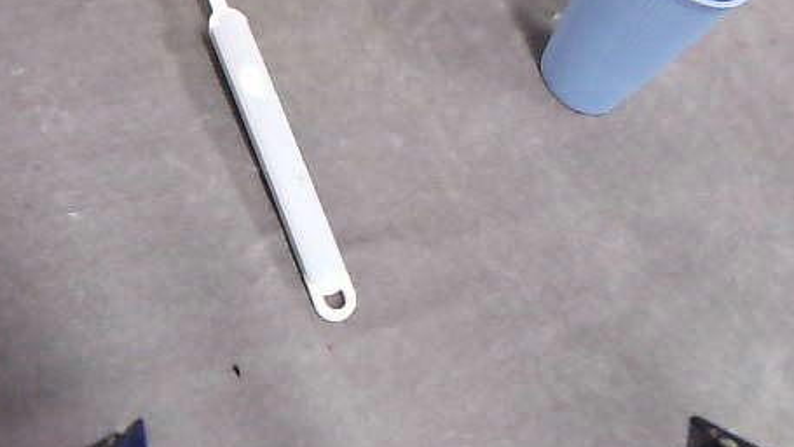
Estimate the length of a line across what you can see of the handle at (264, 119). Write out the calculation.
True size ≈ 17.0 cm
Edges: (220, 5), (343, 321)
Size in the image = sqrt((343 - 220)^2 + (321 - 5)^2) = 339 px
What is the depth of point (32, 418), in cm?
29.6
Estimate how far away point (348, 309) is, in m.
0.36
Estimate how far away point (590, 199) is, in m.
0.46
